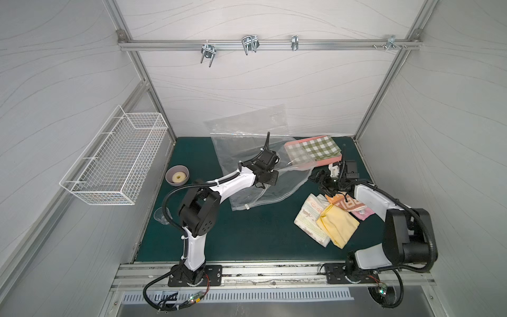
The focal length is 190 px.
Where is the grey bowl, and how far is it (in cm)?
(176, 176), 100.8 cm
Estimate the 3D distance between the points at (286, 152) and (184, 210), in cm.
75.5
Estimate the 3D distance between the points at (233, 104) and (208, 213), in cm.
74.3
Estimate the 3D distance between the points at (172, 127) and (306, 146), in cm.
84.1
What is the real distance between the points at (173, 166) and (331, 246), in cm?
84.9
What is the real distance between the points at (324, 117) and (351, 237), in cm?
71.2
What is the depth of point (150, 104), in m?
1.014
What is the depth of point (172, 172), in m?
1.010
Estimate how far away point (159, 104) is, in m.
1.049
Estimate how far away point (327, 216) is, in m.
0.859
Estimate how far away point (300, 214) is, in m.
0.892
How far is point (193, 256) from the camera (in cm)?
59.3
